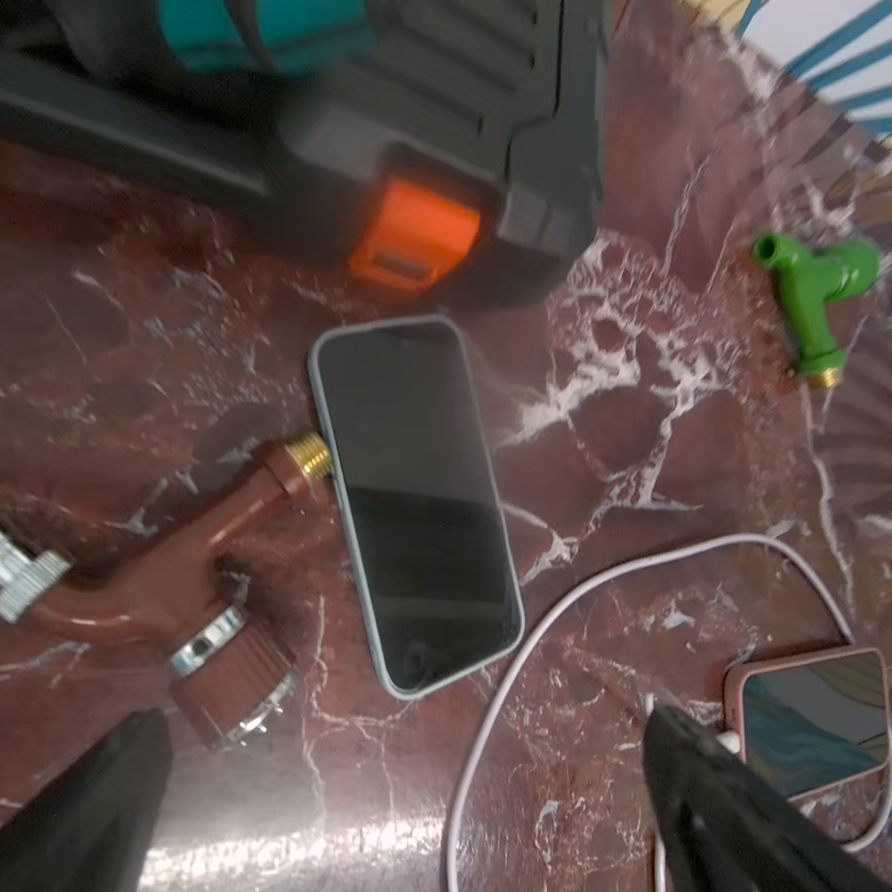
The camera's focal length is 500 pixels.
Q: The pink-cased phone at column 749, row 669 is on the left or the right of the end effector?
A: right
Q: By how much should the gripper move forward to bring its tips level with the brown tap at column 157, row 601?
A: 6.2 centimetres
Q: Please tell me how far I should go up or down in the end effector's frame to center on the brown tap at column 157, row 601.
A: down: 2.9 centimetres
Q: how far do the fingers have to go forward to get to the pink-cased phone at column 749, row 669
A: 15.1 centimetres
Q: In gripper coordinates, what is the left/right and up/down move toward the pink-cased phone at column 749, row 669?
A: right: 21.1 centimetres, down: 16.4 centimetres
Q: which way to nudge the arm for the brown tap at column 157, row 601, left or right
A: left
